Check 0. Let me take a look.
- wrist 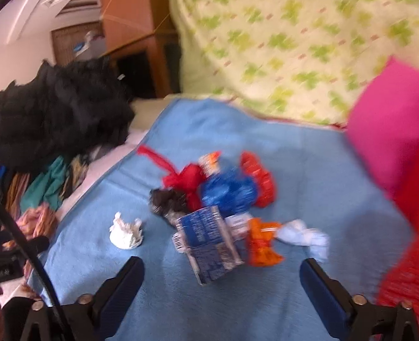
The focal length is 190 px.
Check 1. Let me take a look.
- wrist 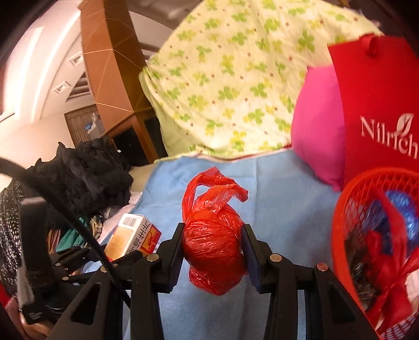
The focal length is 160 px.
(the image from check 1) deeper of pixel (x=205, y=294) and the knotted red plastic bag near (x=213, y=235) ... pixel (x=205, y=294)
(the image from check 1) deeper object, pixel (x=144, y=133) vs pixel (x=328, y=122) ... pixel (x=144, y=133)
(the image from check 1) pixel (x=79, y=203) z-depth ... 54.9 cm
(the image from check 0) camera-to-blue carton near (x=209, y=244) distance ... 22.7 cm
